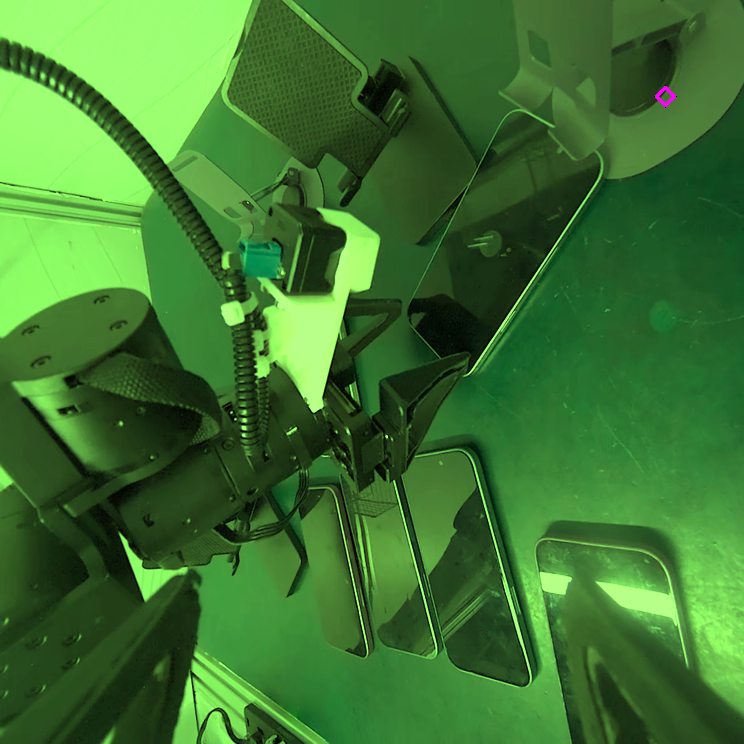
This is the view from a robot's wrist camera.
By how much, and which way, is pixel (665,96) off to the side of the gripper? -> 13.9 cm to the right
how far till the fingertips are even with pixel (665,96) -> Roughly 16.8 cm
